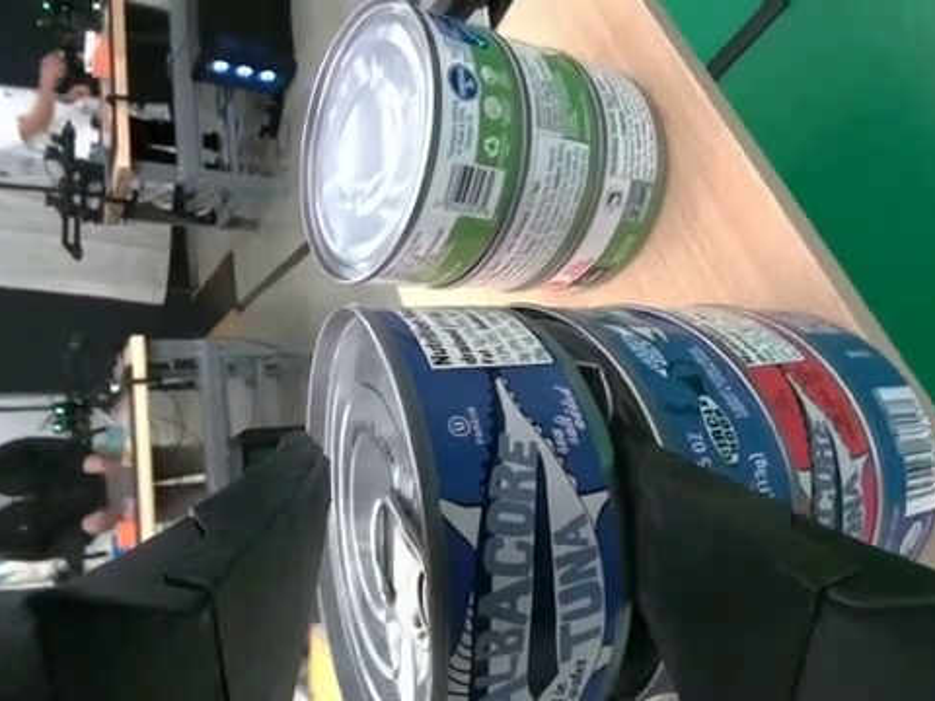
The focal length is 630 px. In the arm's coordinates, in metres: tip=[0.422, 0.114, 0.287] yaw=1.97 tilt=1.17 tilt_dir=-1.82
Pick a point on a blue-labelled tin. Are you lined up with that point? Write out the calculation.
Blue-labelled tin: pixel (893, 409)
Going straight down, the gripper lands at: (465, 466)
Error right in the image ≈ 0.024 m
Error up in the image ≈ 0.013 m
Image right, in the arm's axes = (cos(yaw), sin(yaw)) = (cos(1.97), sin(1.97)) = (-0.389, 0.921)
Image up, in the arm's axes = (-sin(yaw), cos(yaw)) = (-0.921, -0.389)
Move = error right × image right + error up × image up = 0.024 × (-0.389, 0.921) + 0.013 × (-0.921, -0.389) = (-0.021, 0.017) m
Target = tip + move = (0.422, 0.114) + (-0.021, 0.017) = (0.401, 0.131) m
Distance to move = √((-0.021)² + 0.017²) = 0.027 m
Lined up (within 0.02 m)? 0.027 ≥ 0.02, so no
